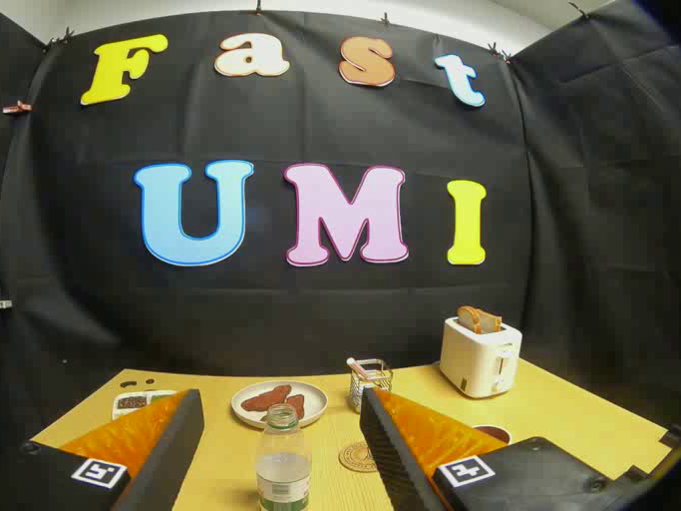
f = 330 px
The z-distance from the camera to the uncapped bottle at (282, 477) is 0.24 metres.
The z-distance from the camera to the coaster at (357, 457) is 0.43 metres.
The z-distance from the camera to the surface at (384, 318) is 0.91 metres.
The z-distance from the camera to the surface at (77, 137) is 0.66 metres.
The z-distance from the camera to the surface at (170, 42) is 0.73 metres.
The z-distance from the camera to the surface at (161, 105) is 0.74 metres.
